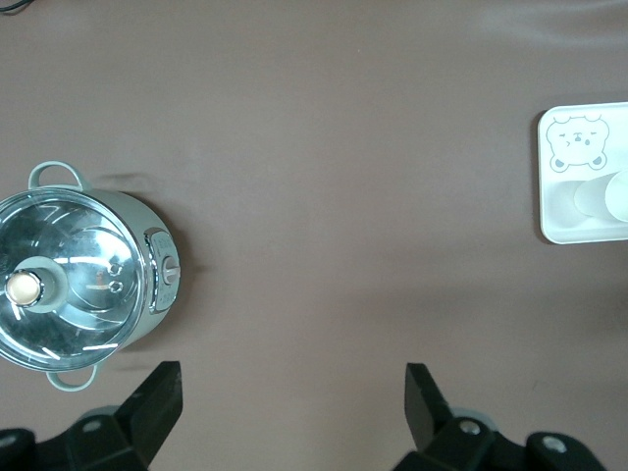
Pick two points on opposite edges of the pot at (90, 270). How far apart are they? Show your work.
Real size ≈ 26.4 cm
Edge pixels: (23, 366), (120, 192)
Size in the image = √((120 - 23)² + (366 - 192)²) = 199 px
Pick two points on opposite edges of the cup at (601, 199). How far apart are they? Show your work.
Real size ≈ 6.4 cm
Edge pixels: (601, 177), (601, 218)
Size in the image = 218 - 177 = 41 px
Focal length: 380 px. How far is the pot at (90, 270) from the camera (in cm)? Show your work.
Depth = focal length × real size / size in the image = 380 × 26.4 / 199 = 50.4 cm
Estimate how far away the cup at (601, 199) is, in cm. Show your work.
Depth = focal length × real size / size in the image = 380 × 6.4 / 41 = 59.3 cm
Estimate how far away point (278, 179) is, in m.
0.62
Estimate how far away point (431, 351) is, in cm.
63.9
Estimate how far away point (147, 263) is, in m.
0.50
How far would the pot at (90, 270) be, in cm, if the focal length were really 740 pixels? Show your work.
Depth = focal length × real size / size in the image = 740 × 26.4 / 199 = 98.2 cm
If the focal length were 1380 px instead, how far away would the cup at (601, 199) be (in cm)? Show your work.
Depth = focal length × real size / size in the image = 1380 × 6.4 / 41 = 215.4 cm
